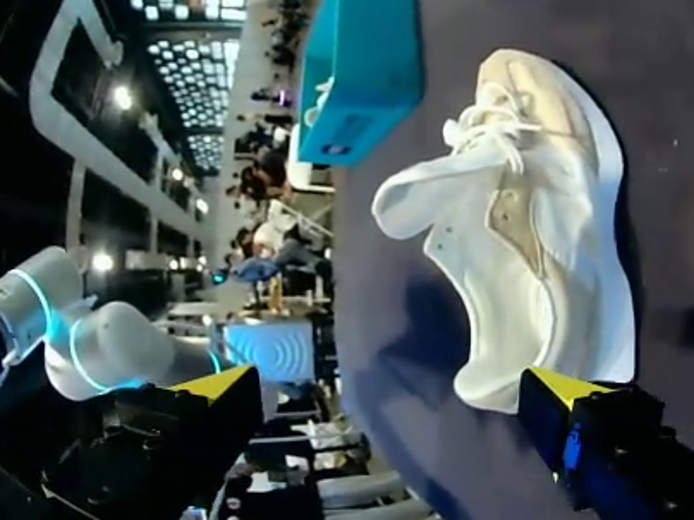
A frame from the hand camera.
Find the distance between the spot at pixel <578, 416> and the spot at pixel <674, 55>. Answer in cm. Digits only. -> 23.9
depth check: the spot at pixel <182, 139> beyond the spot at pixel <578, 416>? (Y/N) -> Y
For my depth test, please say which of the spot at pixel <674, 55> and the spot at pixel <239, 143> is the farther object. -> spot at pixel <239, 143>
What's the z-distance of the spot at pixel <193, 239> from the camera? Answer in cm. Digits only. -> 724.1
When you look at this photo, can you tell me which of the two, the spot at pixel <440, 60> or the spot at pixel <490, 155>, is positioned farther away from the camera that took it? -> spot at pixel <440, 60>
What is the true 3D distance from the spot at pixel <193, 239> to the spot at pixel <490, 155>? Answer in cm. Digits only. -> 782.6
